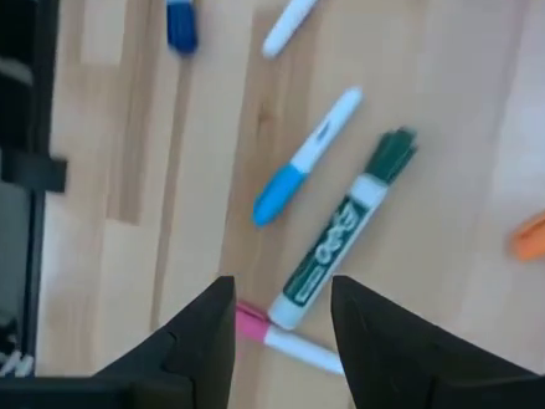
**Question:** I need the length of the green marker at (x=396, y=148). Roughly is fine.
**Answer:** about 12 centimeters

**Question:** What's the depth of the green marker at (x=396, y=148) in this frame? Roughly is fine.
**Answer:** about 20 centimeters

